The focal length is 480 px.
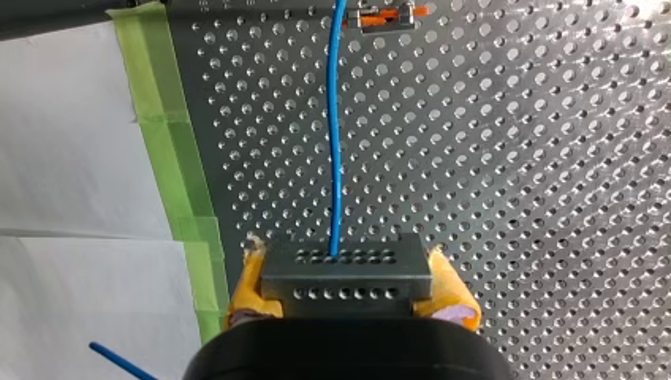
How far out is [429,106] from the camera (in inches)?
15.25

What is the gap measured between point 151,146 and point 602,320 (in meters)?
0.442

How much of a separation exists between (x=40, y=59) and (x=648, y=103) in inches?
20.14

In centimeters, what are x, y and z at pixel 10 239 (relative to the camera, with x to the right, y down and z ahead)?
(-35.9, 4.0, 52.3)

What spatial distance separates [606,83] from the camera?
1.177ft

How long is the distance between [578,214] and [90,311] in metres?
0.520

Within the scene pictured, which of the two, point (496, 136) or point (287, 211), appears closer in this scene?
point (496, 136)

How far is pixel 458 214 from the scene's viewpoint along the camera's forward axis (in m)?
0.418

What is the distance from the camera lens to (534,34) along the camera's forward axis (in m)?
0.355

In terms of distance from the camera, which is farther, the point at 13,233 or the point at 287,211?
the point at 13,233

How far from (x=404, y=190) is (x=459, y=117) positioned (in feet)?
0.254

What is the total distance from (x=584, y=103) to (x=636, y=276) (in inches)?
6.31

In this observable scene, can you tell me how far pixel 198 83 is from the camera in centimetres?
41.5

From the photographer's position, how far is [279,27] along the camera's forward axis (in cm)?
38.6

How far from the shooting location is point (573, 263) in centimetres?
41.6

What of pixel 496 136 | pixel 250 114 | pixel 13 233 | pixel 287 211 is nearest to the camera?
pixel 496 136

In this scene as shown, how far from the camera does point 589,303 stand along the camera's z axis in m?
0.428

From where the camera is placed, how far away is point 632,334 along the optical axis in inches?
16.98

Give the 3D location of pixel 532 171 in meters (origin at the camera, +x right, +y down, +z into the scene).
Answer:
(0.160, -0.026, 0.393)

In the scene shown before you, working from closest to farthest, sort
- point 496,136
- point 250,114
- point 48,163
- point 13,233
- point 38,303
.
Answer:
point 496,136 < point 250,114 < point 48,163 < point 13,233 < point 38,303

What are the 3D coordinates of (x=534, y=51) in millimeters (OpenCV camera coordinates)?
(148, -114, 360)

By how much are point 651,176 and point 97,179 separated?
49.4cm

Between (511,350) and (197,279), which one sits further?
(197,279)
